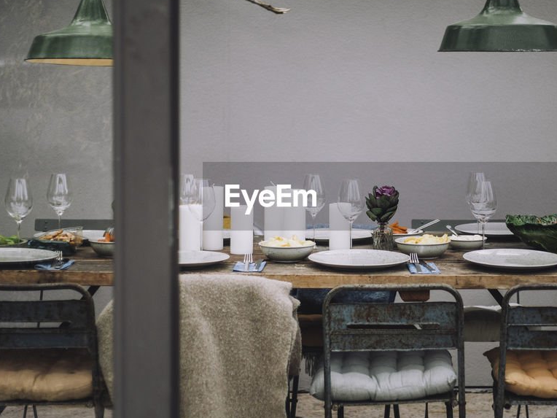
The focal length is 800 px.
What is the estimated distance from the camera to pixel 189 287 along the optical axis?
2.29 m

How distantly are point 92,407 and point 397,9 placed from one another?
9.98 feet

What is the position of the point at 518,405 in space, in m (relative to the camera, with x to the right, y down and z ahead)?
(0.93, 0.76, 3.05)

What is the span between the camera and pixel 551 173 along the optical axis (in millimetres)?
4587

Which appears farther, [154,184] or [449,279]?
[449,279]

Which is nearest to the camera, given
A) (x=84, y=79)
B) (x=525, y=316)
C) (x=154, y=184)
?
(x=154, y=184)

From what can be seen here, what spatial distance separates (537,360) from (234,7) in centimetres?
290

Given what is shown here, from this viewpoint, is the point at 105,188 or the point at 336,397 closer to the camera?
the point at 336,397

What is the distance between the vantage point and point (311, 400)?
3957 millimetres

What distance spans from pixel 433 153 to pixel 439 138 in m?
0.10

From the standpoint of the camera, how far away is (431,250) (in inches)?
112

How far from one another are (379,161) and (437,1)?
99cm

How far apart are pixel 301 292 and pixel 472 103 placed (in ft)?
6.40

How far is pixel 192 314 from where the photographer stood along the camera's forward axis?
7.52 feet

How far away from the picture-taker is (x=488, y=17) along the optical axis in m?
2.79

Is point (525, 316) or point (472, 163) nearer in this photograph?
point (525, 316)

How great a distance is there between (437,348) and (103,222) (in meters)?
2.08

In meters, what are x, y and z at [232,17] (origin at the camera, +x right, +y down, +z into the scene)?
(-0.26, -1.11, 4.68)

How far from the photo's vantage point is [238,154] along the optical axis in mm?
4744

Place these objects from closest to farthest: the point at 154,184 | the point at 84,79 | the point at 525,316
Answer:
the point at 154,184
the point at 525,316
the point at 84,79

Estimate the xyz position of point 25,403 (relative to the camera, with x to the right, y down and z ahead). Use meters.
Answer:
(-0.76, 0.58, 2.48)

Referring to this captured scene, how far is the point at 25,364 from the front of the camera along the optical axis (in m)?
2.56

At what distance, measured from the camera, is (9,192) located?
9.72ft
